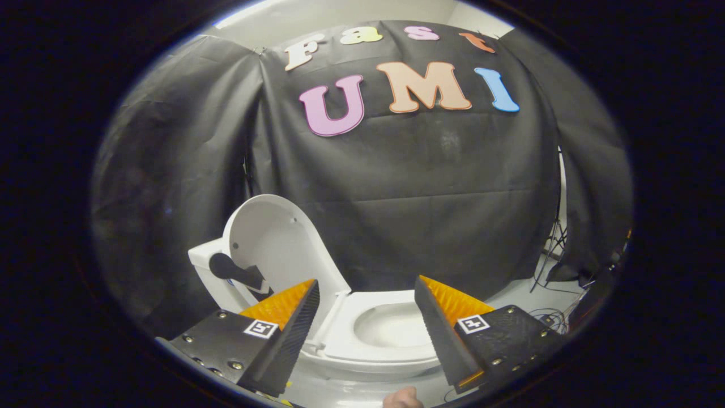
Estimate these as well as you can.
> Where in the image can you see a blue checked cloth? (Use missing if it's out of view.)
missing
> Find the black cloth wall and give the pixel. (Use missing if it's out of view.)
(396,187)
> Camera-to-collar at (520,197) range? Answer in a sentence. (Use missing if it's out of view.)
missing
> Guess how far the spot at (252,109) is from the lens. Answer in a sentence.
The estimated depth of the spot at (252,109) from the camera is 0.604 m.
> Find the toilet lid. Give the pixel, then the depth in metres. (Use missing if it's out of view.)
(277,243), 0.406 m
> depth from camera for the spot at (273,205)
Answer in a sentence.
From the lens, the spot at (273,205) is about 0.406 m away.
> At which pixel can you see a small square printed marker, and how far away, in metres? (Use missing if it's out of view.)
(261,328), 0.061 m
